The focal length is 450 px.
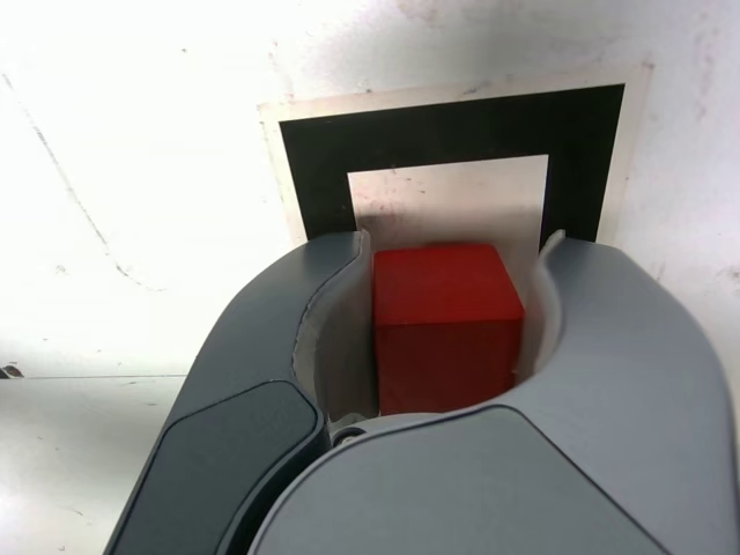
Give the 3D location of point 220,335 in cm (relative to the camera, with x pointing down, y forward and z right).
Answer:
(1.1, 8.7, -2.8)

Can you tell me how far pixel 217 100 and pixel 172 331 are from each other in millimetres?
105

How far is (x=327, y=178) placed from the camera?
0.145 m

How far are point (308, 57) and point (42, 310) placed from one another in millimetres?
161

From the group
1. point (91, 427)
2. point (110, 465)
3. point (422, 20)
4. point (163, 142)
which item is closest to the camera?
point (422, 20)

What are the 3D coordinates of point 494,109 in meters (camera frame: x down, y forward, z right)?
(-0.048, 0.128, 0.036)

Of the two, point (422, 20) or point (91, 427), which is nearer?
point (422, 20)

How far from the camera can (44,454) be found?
0.267 metres

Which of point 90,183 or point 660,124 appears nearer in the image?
point 660,124

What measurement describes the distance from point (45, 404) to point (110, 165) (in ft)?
0.521

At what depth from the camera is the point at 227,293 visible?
178mm

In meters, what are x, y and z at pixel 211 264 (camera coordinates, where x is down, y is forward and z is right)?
(-0.005, 0.170, -0.059)

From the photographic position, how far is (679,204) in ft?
0.461

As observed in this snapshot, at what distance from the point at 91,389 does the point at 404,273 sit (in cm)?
18.1

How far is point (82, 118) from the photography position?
0.140 metres

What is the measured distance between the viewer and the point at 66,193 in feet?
0.514

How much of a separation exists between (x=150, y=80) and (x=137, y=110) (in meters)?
0.011

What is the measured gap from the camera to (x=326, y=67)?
0.411 ft

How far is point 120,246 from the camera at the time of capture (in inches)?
6.64

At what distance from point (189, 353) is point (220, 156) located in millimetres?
98

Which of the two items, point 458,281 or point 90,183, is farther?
point 90,183

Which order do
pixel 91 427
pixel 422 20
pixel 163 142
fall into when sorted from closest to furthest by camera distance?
pixel 422 20
pixel 163 142
pixel 91 427

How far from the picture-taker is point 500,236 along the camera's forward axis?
15.3 centimetres
